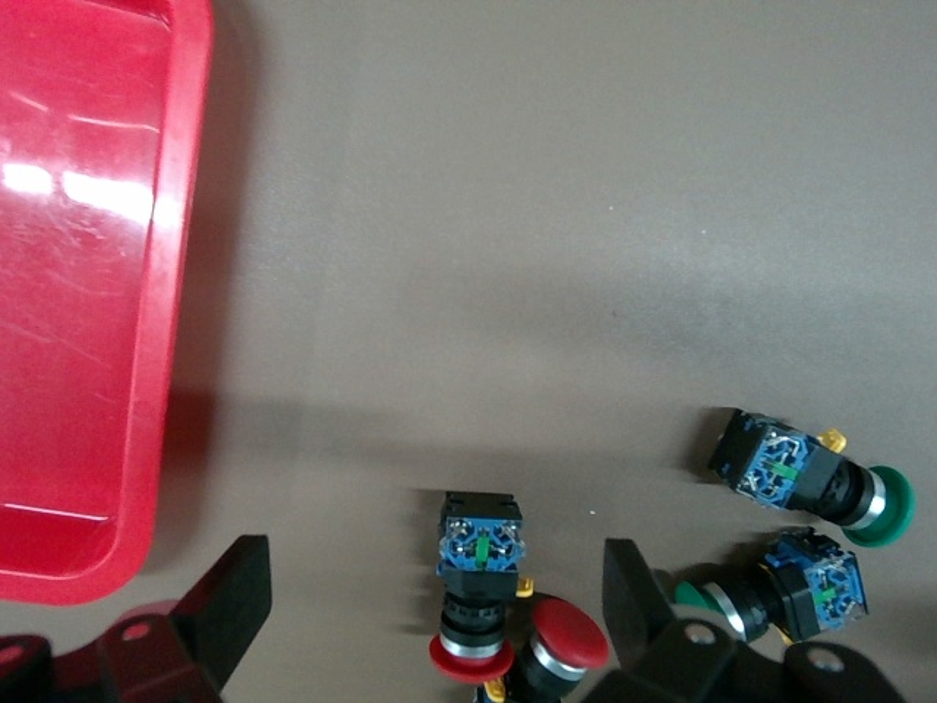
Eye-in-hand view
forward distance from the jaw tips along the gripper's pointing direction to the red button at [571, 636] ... 8.4 centimeters
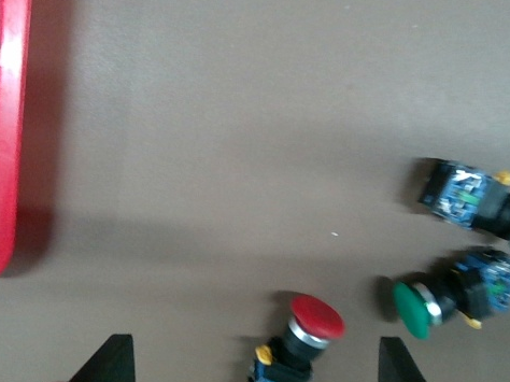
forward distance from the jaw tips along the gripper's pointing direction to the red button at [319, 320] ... 9.7 centimeters
